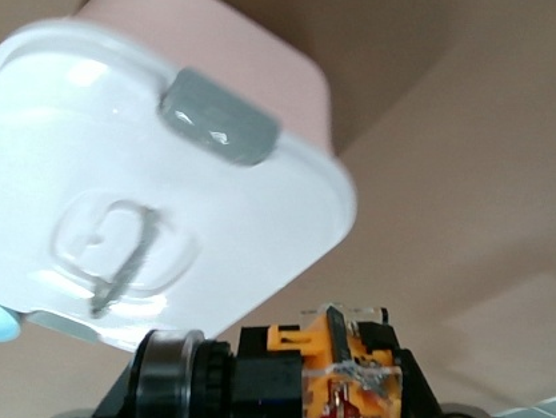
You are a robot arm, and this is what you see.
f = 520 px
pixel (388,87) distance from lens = 43.3 cm
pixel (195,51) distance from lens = 32.1 cm
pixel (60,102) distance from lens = 29.1 cm
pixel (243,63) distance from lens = 34.8 cm
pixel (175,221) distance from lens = 35.8 cm
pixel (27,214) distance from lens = 37.4 cm
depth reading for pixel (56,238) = 39.4 cm
